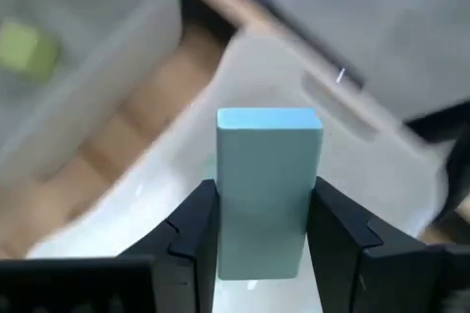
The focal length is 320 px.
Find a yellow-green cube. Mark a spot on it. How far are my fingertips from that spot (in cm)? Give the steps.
Where the fingertips would meet: at (258, 192), depth ≈ 10.9 cm
Yellow-green cube: at (25, 49), depth ≈ 23.4 cm
Forward = object depth − fingertip depth = 23.4 − 10.9 = 12.5 cm
Right of the fingertips ≈ -16.2 cm
Down from the fingertips ≈ -8.5 cm
Straight-line distance = √(forward² + right² + down²) = √(12.5² + (-16.2)² + (-8.5)²) = 22.2 cm
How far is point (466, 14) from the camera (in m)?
0.741
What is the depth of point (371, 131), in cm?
20.3
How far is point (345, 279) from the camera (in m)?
0.063
